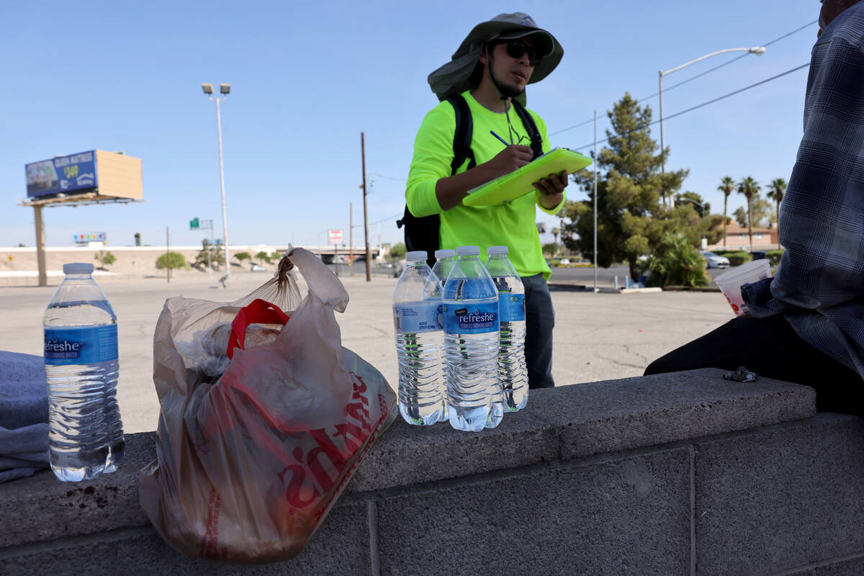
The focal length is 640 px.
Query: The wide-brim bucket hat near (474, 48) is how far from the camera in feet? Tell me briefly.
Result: 6 feet from the camera.
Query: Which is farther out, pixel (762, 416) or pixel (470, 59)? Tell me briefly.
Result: Farther: pixel (470, 59)
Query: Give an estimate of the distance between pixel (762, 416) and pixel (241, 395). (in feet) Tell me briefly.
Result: The distance is about 4 feet.
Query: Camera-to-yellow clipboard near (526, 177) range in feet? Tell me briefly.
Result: Close to 5 feet.
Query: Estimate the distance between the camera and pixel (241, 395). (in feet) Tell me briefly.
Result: I'd say 3 feet.
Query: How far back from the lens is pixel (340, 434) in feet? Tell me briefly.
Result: I'd estimate 3 feet.
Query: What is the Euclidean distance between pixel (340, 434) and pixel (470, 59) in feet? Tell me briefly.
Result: Roughly 4 feet.
